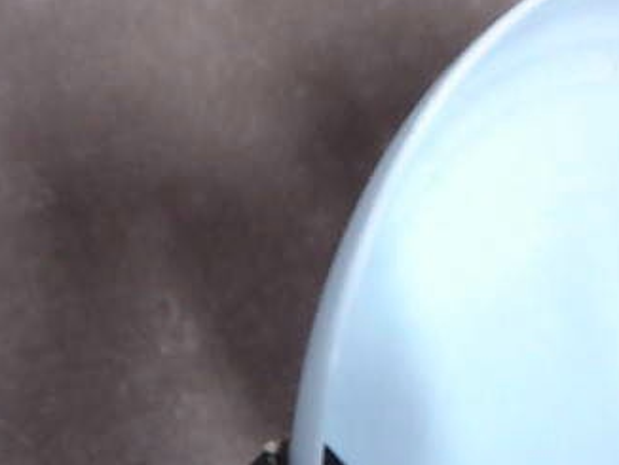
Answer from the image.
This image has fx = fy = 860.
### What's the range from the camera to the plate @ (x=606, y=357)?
7.2 inches

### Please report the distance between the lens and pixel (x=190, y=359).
11.5 inches

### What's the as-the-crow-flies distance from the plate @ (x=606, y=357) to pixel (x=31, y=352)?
7.5 inches

